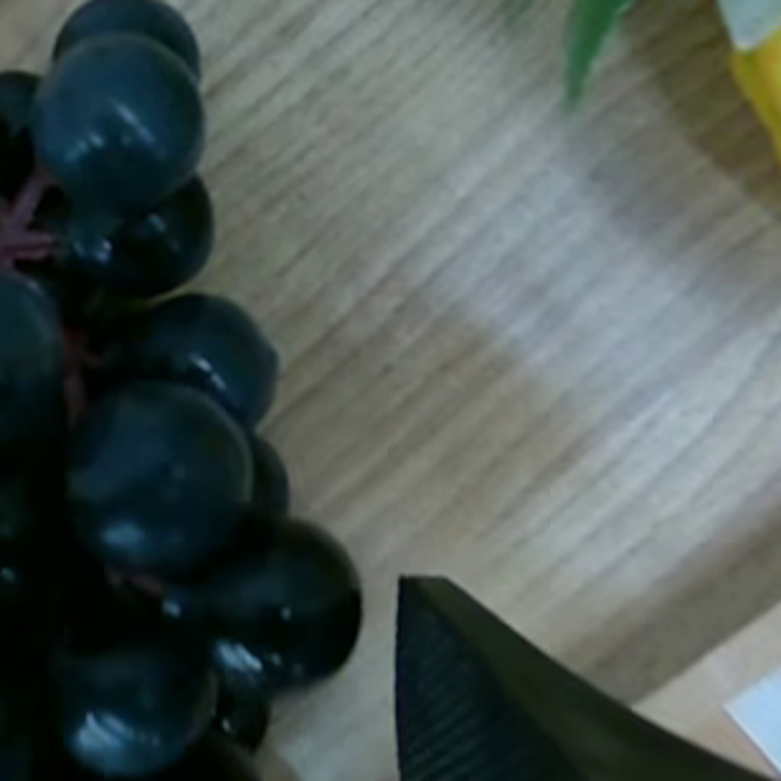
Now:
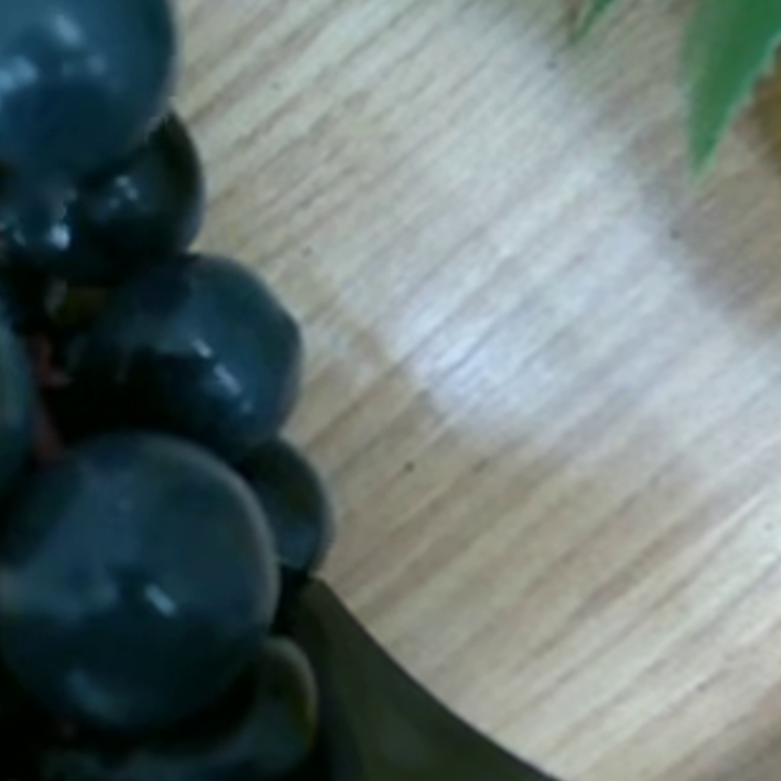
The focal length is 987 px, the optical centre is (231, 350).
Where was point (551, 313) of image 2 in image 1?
[499, 241]
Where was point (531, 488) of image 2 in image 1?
[486, 385]
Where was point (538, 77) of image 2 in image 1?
[482, 53]
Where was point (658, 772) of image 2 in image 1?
[597, 622]
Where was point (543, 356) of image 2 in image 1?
[493, 277]
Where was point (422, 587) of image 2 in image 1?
[400, 467]
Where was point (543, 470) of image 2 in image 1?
[496, 370]
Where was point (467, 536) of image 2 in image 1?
[436, 425]
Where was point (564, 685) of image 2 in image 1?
[518, 549]
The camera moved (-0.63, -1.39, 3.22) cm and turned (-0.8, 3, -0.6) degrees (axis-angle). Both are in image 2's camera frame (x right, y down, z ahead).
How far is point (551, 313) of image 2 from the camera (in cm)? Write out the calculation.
Same point in image 1: (499, 241)
Lens distortion: small
Corrected for the turn = (499, 241) rotated by (0.8, -3, 0.6) degrees = (446, 231)
Shift in x = 446 − 551 = -105 px
Pixels from centre = 446 − 231 = 215 px
Depth = (focal length × move right − pixels from centre × move ahead) ÷ shift = (987 × (-0.63) − 215 × 3.22) ÷ (-105) = (-621.81 − 692.3) ÷ (-105) = -1314.11 ÷ (-105) = 12.5 cm
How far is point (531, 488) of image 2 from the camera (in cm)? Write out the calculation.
Same point in image 1: (486, 385)
Lens distortion: small
Corrected for the turn = (486, 385) rotated by (0.8, -3, 0.6) degrees = (431, 373)
Shift in y = 373 − 488 = -115 px
Pixels from centre = 373 − 350 = 23 px
Depth = (focal length × move down − pixels from centre × move ahead) ÷ shift = (987 × (-1.39) − 23 × 3.22) ÷ (-115) = (-1371.93 − 74.06) ÷ (-115) = -1445.99 ÷ (-115) = 12.6 cm
